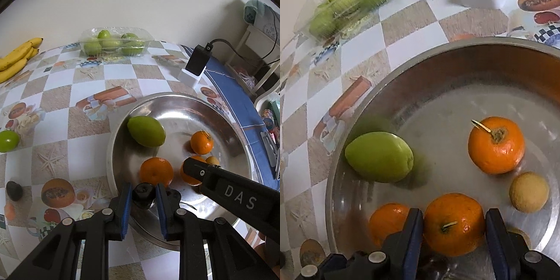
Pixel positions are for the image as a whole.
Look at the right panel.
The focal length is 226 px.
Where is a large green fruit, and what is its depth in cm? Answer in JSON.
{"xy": [378, 156], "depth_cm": 15.4}
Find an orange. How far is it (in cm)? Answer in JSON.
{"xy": [454, 224], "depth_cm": 11.6}
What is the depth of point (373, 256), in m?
0.079
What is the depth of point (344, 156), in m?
0.173
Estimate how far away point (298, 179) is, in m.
0.230
